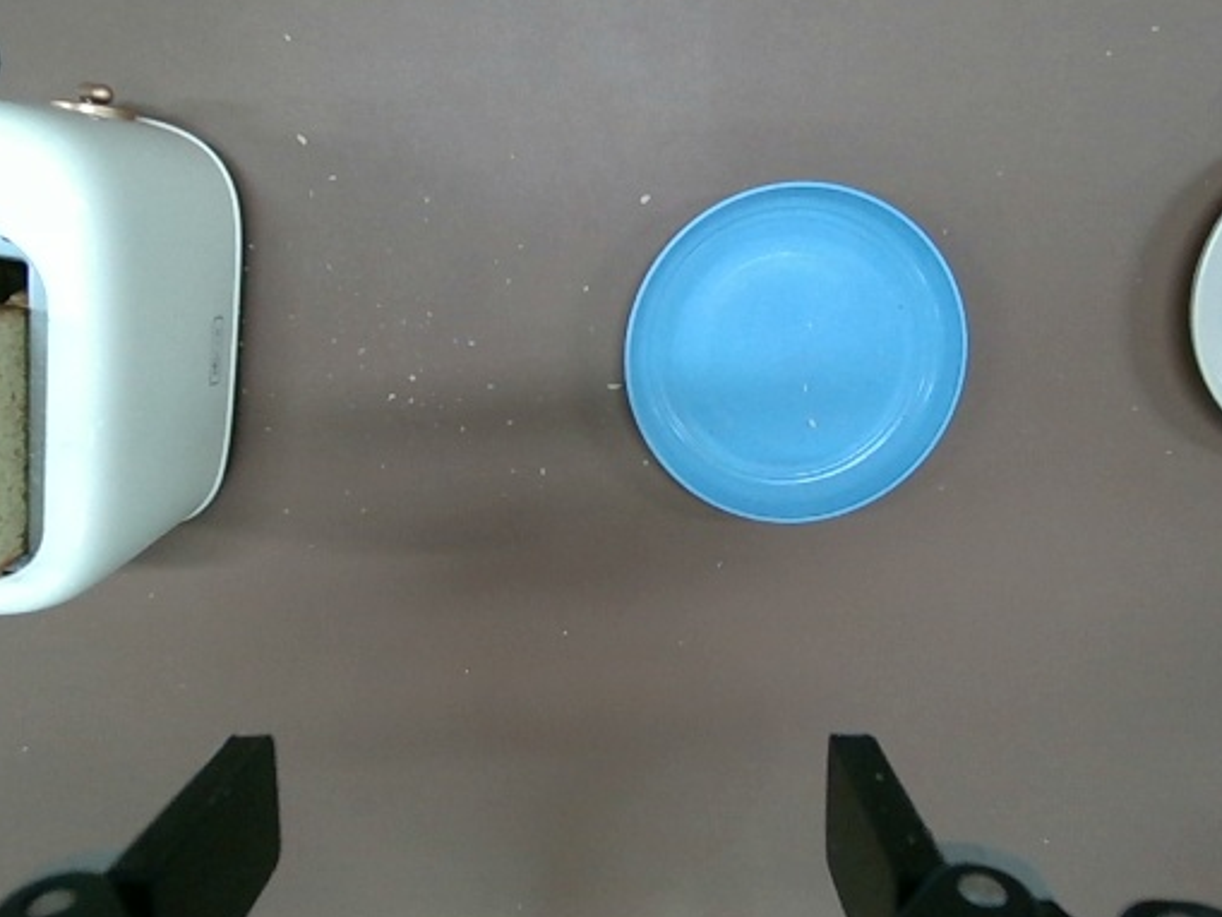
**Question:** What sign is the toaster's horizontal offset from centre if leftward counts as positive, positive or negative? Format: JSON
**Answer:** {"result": "positive"}

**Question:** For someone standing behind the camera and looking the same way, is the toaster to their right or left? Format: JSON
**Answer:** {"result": "left"}

